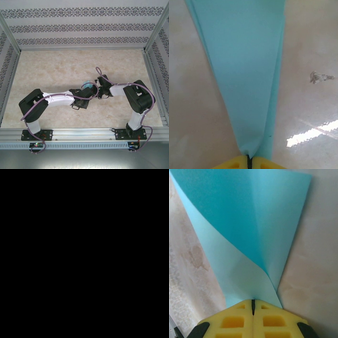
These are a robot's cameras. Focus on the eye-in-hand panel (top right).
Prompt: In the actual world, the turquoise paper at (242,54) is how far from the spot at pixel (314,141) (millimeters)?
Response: 60 mm

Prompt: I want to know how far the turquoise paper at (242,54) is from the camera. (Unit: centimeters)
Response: 9 cm

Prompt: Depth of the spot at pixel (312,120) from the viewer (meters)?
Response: 0.10 m

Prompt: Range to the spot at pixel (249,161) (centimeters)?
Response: 8 cm

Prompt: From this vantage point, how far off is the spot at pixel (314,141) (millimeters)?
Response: 100 mm

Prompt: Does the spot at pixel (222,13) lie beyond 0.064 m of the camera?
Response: yes

